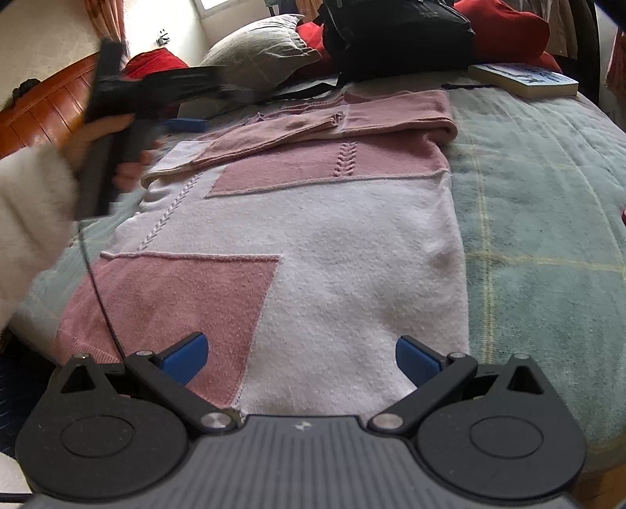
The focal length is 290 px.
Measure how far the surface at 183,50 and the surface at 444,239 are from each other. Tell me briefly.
My estimate is 2.582 meters.
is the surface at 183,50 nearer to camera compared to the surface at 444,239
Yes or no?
No.
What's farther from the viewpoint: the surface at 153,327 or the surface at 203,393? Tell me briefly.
My answer is the surface at 153,327.
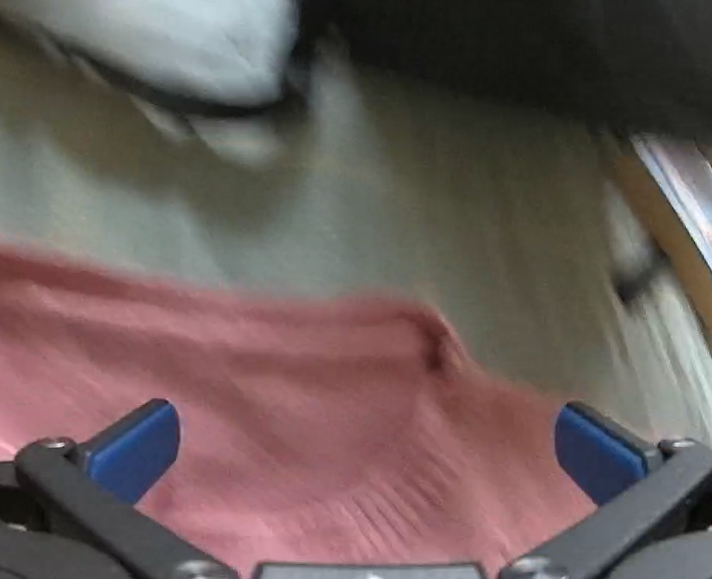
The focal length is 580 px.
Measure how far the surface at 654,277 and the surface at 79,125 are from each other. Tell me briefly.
My estimate is 0.393 meters.
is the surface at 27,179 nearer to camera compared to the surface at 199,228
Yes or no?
Yes.
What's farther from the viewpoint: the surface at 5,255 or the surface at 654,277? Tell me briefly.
My answer is the surface at 654,277.
